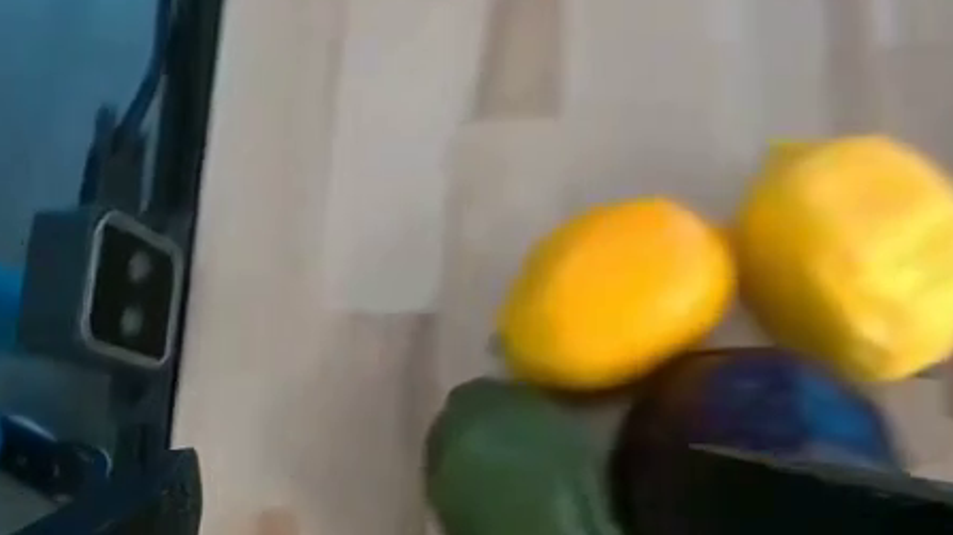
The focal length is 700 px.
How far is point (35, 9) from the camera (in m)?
1.38
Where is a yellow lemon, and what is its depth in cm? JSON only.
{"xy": [860, 252], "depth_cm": 16.8}
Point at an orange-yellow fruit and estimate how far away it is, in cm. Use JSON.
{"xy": [615, 293], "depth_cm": 17.7}
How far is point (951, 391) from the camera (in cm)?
19.5
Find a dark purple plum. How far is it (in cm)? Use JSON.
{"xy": [738, 399], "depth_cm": 16.4}
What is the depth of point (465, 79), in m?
0.24
